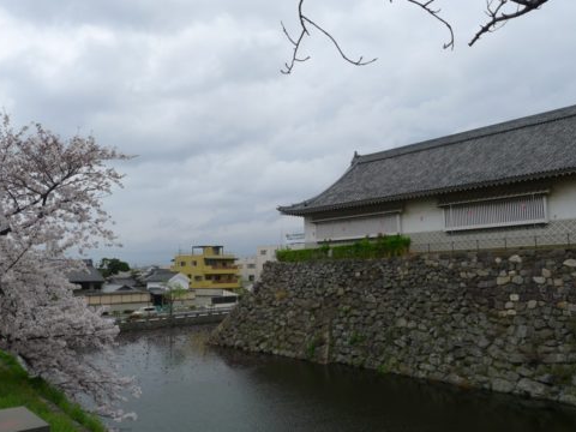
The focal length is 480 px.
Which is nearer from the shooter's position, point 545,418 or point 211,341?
point 545,418

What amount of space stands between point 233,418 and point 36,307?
16.4ft

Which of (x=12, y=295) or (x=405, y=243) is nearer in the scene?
(x=12, y=295)

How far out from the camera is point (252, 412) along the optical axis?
11.4m

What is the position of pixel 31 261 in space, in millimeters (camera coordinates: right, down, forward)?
(-4432, 781, 8320)

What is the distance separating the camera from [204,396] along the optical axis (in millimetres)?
12942

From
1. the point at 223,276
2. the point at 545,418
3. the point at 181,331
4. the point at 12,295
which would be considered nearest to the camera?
the point at 12,295

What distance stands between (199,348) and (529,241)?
46.4 feet

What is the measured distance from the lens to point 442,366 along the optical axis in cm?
1352

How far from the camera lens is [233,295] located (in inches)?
1809

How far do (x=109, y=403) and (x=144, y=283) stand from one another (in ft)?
135

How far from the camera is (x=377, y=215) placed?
1825 centimetres

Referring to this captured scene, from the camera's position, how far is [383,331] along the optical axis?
51.1 ft

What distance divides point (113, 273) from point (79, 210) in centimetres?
6378

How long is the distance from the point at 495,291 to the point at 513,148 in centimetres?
590

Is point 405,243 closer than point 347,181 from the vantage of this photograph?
Yes

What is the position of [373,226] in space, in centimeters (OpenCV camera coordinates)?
(333, 40, 1842)

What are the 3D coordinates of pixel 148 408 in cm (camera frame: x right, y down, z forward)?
(-345, 476, 1183)

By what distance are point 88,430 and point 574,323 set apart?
1087 centimetres

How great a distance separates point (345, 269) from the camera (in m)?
17.9

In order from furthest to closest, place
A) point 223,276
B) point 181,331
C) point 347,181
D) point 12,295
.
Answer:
point 223,276 > point 181,331 > point 347,181 > point 12,295

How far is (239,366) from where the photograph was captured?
16.8 metres

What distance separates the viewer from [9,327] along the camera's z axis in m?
8.23
